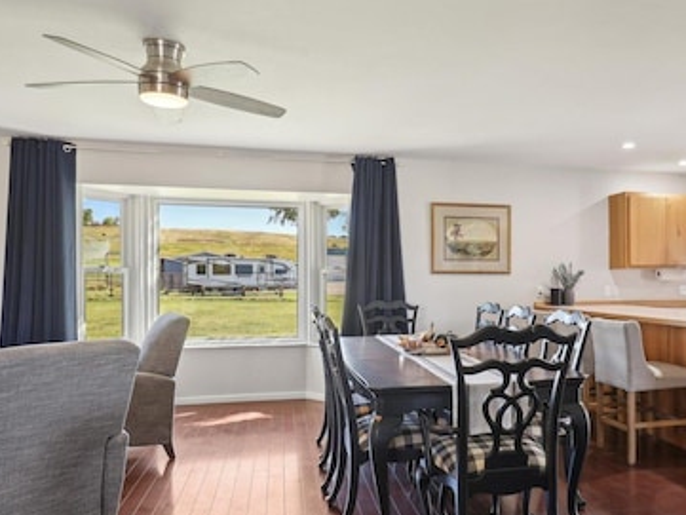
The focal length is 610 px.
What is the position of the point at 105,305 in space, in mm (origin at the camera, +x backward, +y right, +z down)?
(-5803, -2062, 441)

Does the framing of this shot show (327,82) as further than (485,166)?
No

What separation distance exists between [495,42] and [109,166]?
148 inches

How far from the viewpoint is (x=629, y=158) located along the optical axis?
5455 millimetres

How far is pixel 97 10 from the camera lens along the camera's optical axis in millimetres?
2810

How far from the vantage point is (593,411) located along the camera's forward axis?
4.18 m

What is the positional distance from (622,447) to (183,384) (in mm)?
3881

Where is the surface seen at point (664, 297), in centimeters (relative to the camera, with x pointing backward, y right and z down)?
(-612, 349, 43)

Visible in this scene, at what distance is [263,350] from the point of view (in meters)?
5.90

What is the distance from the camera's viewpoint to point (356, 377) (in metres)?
2.82

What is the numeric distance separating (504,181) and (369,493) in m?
3.67

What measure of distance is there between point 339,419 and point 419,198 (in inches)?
121

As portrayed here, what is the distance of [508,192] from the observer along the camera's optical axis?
5.97 m

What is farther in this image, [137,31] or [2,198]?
[2,198]

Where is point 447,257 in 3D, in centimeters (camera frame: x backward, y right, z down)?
(-587, 104, 0)

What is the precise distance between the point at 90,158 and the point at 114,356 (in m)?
3.54

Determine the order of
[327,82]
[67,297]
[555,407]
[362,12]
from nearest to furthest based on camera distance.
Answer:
1. [555,407]
2. [362,12]
3. [327,82]
4. [67,297]

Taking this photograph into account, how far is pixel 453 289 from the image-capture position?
587cm

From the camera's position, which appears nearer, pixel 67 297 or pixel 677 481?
pixel 677 481

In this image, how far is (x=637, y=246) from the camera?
227 inches

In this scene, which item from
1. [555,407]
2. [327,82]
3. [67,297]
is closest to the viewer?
[555,407]

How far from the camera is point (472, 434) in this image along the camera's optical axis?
7.72ft

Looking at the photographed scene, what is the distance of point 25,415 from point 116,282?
375 cm
